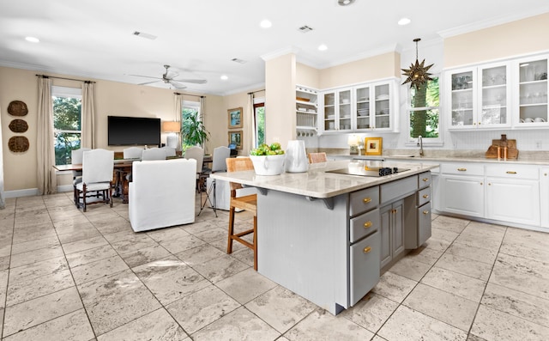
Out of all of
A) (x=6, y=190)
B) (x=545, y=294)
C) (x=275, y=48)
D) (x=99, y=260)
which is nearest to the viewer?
(x=545, y=294)

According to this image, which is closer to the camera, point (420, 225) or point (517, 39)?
point (420, 225)

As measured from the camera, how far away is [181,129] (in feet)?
27.5

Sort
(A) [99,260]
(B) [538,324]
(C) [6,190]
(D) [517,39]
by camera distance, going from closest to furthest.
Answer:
(B) [538,324] < (A) [99,260] < (D) [517,39] < (C) [6,190]

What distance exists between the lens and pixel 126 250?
3.01 meters

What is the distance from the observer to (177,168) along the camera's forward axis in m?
3.72

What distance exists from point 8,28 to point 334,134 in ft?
18.3

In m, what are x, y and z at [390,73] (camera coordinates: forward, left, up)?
(4.98, -2.02, 1.68)

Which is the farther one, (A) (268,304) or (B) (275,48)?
(B) (275,48)

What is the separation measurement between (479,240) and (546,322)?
1612 mm

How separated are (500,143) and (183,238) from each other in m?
4.52

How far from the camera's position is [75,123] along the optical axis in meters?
6.85

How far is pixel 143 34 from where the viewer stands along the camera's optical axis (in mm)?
4426

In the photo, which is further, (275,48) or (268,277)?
(275,48)

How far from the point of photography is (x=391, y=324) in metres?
1.75

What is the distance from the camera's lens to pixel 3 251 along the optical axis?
9.87 ft

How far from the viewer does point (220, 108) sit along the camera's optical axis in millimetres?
9438

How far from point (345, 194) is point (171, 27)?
385cm

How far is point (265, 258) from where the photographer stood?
7.63 ft

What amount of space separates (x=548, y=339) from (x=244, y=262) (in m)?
2.10

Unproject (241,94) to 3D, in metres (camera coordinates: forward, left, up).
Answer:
(8.73, 1.01, 2.30)

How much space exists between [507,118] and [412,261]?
2.70 m

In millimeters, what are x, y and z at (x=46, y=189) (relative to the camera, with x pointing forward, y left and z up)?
(6328, 5030, -417)
